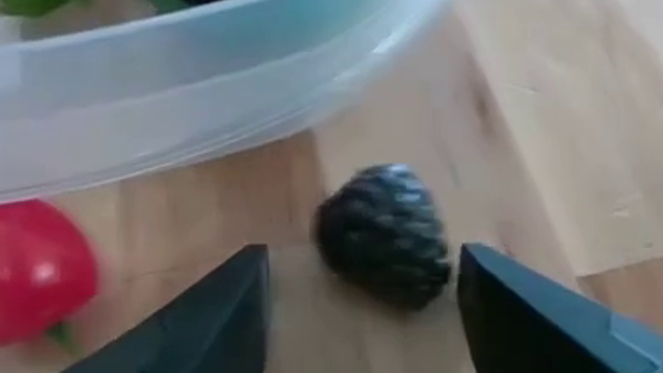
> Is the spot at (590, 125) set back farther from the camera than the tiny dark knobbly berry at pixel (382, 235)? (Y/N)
Y.
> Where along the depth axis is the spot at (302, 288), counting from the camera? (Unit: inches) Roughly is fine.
The depth is 4 inches.
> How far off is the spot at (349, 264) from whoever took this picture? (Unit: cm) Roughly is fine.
The camera is 11 centimetres from the spot at (349, 264).
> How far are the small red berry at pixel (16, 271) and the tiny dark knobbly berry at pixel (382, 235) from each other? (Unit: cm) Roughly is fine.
It's about 6 centimetres.
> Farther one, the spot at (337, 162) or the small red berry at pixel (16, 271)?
The spot at (337, 162) is the more distant one.
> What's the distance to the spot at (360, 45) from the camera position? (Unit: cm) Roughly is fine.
About 9 centimetres from the camera.
